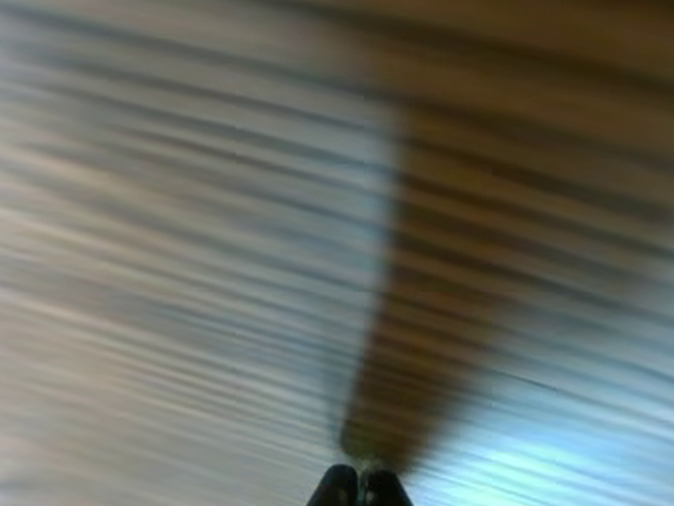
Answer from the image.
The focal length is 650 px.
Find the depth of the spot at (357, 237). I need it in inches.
2.4 in
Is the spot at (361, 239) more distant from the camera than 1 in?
Yes
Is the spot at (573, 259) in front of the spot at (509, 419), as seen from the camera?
Yes
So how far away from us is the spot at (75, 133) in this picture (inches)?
2.5 in
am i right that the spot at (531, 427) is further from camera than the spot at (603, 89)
Yes
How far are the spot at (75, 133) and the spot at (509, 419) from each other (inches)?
2.2 in
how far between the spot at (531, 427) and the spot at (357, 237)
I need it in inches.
1.3 in
